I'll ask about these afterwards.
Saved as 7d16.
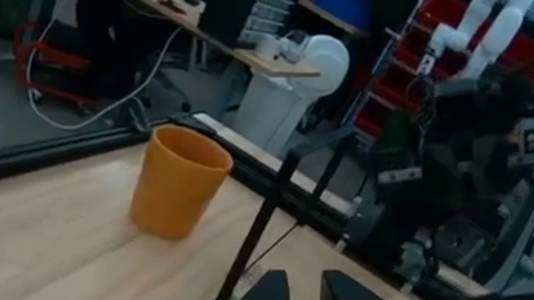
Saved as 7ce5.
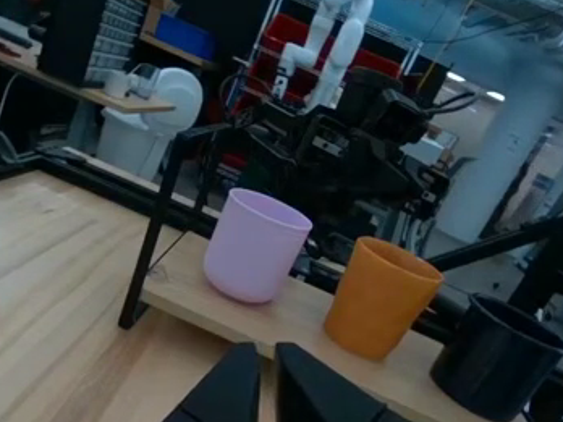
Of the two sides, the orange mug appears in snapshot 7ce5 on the right.
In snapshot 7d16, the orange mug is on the left.
